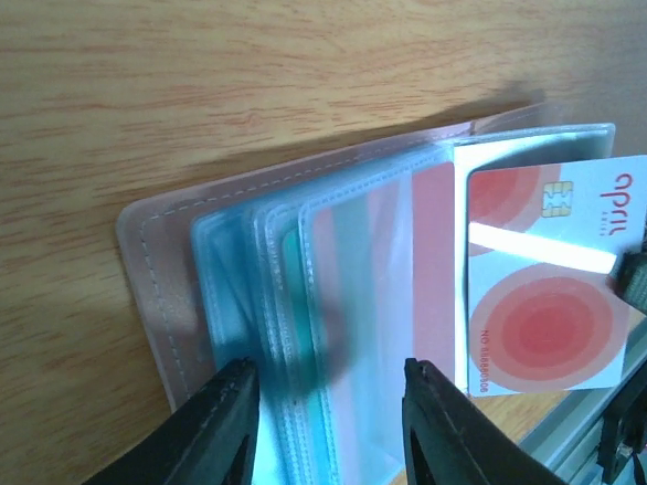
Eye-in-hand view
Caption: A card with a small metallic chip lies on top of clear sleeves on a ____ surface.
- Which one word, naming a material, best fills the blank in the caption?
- wooden
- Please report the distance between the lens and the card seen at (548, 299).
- Approximately 14.0 cm.
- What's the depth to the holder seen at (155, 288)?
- Approximately 8.7 cm.
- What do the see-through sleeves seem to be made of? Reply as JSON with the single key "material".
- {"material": "plastic"}
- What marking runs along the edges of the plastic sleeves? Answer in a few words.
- a line of white stitch-like dashes
